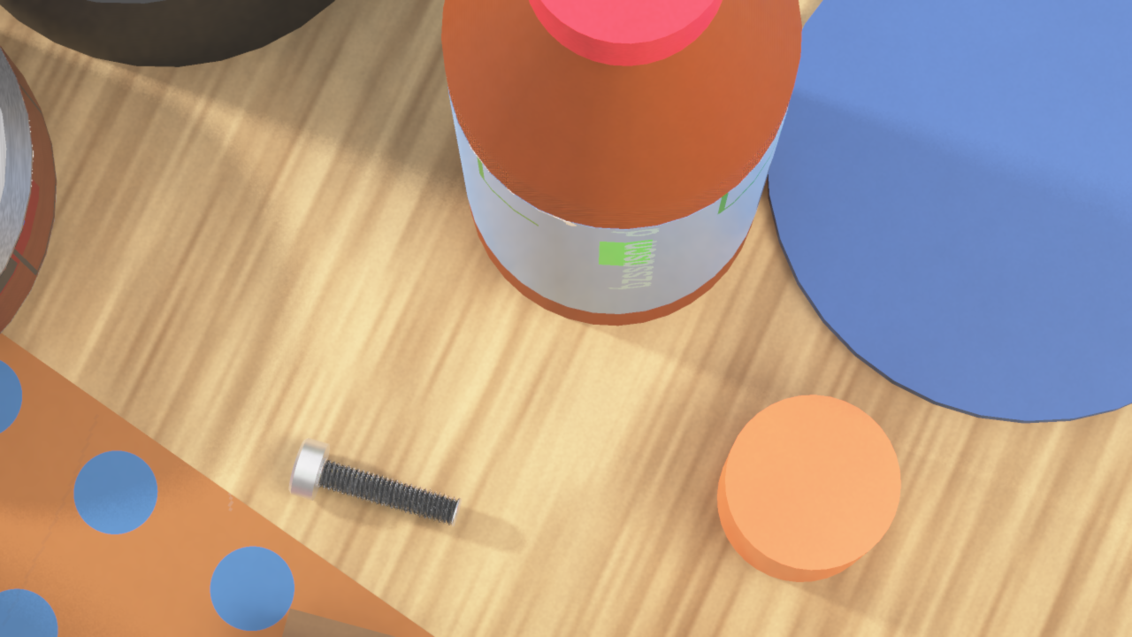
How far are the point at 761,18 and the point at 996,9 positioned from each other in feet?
0.473

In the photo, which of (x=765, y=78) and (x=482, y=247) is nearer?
(x=765, y=78)

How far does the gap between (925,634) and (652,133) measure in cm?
16.0

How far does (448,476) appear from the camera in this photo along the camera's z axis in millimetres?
577

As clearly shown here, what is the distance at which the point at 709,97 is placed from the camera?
450mm

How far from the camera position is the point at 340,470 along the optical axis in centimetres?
57.0

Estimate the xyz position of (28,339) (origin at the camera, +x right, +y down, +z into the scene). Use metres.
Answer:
(-0.105, 0.004, 0.582)

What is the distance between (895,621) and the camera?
572 millimetres

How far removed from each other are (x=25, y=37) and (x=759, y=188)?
16.1 cm

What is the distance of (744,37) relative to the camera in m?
0.450

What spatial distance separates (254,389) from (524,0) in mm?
161

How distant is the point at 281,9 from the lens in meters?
0.574

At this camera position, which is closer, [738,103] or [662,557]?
[738,103]

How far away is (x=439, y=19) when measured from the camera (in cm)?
59.2

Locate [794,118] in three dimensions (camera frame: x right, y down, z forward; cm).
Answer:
(4.5, -3.9, 58.4)

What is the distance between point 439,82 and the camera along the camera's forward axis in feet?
1.934
